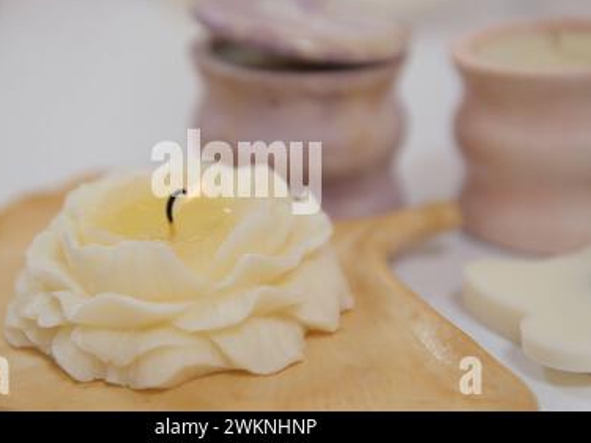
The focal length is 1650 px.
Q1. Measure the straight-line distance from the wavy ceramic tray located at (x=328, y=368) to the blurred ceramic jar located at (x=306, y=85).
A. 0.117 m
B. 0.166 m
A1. A.

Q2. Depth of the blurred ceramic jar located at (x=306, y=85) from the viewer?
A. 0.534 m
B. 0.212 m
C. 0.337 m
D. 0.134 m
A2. A.

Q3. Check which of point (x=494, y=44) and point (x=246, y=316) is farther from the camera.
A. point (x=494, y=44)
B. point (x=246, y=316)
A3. A.

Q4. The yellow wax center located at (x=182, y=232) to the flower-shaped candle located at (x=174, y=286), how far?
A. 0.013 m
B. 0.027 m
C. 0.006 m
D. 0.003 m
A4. B.

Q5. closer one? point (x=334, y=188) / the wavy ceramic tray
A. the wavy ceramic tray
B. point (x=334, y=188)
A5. A.

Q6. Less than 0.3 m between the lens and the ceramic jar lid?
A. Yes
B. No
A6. B.

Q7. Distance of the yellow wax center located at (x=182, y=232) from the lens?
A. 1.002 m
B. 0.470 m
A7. B.

